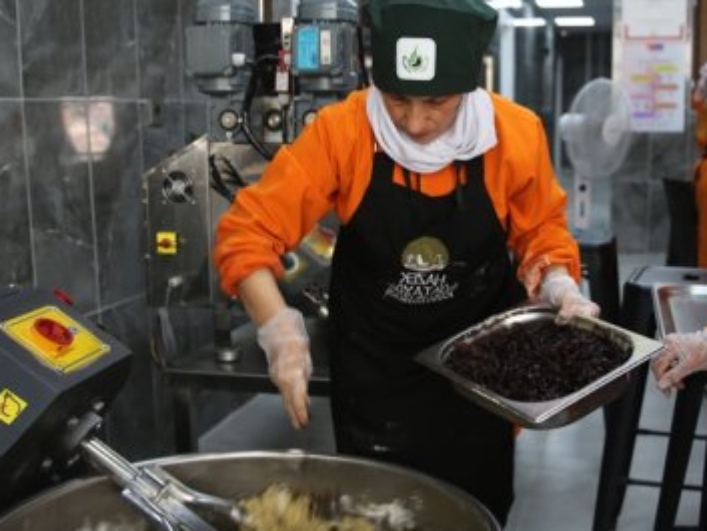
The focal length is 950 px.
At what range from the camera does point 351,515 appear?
1502 millimetres

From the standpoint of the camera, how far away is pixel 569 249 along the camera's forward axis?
2114 millimetres

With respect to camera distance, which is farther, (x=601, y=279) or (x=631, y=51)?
(x=631, y=51)

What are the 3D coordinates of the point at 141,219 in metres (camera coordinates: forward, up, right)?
(3.62, 0.17, -0.78)

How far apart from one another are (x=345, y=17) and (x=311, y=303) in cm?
100

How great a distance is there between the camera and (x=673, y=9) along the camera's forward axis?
26.1 ft

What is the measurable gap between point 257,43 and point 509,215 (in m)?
1.68

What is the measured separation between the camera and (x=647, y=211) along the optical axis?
27.5 feet

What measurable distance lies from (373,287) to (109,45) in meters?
1.75

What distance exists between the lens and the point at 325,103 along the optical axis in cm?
343

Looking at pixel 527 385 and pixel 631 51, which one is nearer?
pixel 527 385

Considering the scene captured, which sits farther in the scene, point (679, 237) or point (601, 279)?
point (679, 237)

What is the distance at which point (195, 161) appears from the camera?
10.2 ft

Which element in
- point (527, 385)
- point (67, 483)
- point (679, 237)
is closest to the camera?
point (67, 483)

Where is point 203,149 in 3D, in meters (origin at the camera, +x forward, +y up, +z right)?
(3.10, 0.37, -0.47)

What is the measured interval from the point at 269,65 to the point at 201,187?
2.01 feet

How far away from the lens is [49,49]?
309 cm

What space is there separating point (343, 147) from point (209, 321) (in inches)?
92.9

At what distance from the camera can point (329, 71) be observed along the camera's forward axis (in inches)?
128

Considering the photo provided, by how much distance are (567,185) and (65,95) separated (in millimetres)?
14950

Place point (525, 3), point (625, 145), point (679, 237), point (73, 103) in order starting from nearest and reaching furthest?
point (73, 103)
point (679, 237)
point (625, 145)
point (525, 3)

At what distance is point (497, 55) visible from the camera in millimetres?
10844

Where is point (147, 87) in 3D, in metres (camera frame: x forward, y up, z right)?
(3.66, 0.67, -0.77)
